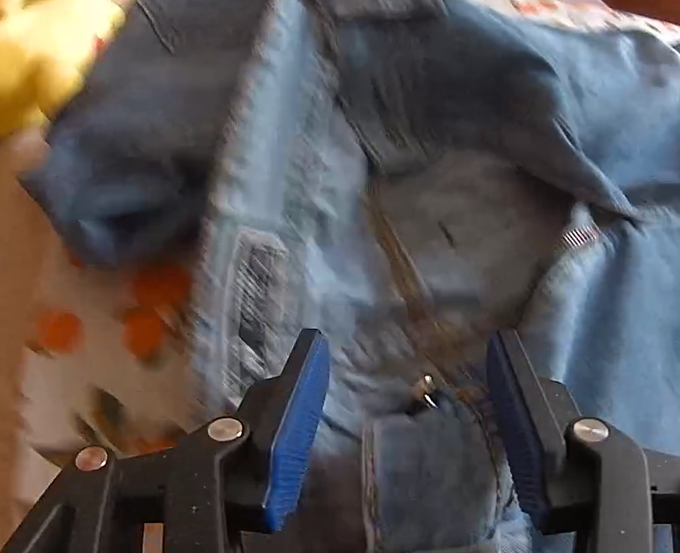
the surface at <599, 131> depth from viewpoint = 8.4 inches
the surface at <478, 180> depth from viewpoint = 7.8 inches
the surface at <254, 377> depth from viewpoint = 5.5 inches
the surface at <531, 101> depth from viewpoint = 7.2 inches
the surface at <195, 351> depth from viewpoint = 5.4 inches
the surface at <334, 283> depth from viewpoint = 6.5 inches
